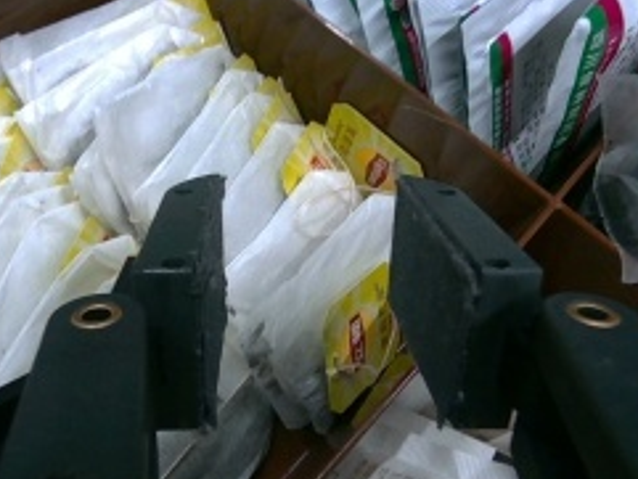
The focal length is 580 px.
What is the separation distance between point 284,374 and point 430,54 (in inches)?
3.28

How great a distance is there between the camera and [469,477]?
4.36 inches

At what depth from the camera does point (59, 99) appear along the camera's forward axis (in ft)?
0.445

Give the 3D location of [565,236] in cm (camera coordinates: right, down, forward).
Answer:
(5.4, -0.1, 13.1)

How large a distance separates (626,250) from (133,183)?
0.108m

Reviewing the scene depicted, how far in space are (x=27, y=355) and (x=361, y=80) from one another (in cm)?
10.0

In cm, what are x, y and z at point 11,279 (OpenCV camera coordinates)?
(-6.6, 0.9, 11.7)

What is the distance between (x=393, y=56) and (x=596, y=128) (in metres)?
0.059

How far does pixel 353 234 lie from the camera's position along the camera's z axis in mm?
137

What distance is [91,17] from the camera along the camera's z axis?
0.146 m

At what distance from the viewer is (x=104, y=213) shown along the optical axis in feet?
0.431

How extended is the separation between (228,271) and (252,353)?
0.020m

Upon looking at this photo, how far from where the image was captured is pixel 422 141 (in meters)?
0.144

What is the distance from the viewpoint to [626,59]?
148 mm

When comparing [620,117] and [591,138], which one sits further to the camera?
[591,138]

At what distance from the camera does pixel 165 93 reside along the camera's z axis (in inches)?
5.40

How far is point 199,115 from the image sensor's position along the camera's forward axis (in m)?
0.142

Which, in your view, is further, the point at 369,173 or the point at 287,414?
the point at 369,173

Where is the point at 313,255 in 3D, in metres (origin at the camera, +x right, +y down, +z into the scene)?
(-0.002, 0.004, 0.132)

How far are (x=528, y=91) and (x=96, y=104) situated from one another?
11.4 centimetres
